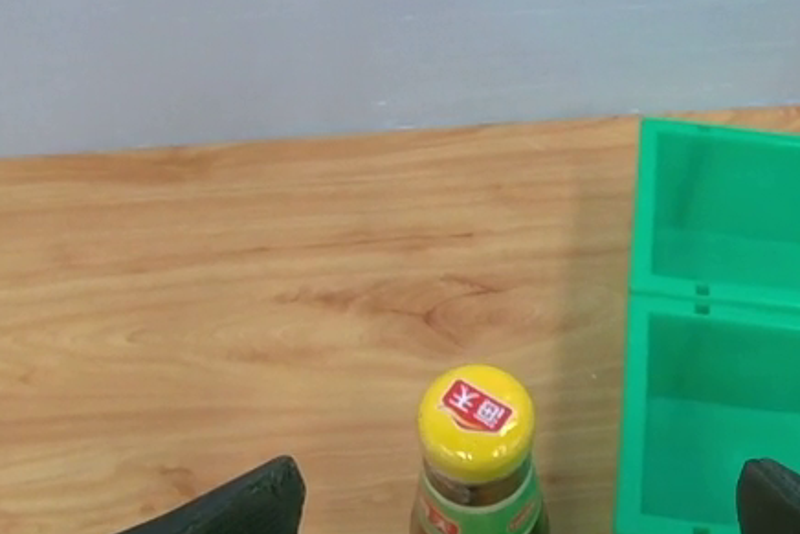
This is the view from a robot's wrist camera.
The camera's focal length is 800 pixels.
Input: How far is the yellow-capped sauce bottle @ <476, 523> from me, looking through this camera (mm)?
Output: 245 millimeters
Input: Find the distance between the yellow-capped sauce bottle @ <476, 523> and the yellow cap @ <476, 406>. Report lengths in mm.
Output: 46 millimeters
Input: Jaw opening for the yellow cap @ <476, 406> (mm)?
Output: 31 millimeters
